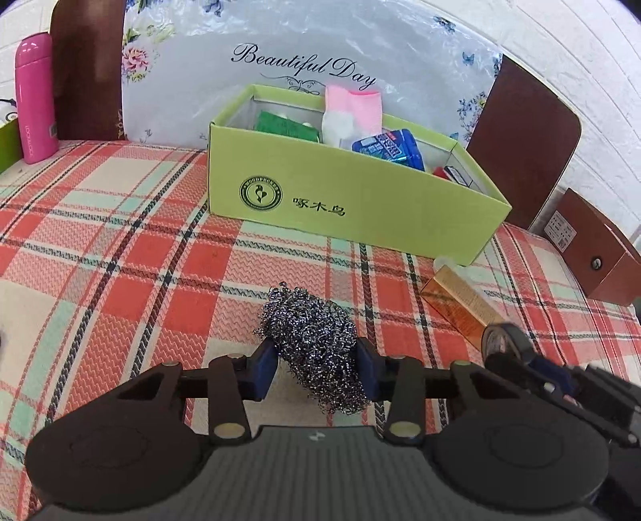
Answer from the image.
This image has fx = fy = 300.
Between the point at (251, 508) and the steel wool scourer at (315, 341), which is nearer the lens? That's the point at (251, 508).
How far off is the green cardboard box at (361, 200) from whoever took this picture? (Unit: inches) It's roughly 9.6in from the lens.
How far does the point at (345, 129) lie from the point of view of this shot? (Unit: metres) The point at (345, 129) sits about 0.273m away.
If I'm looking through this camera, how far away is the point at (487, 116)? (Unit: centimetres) Around 32.2cm.
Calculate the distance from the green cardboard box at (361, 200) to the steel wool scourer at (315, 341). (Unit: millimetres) Somewhere around 145mm.
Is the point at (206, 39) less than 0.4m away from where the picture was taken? yes
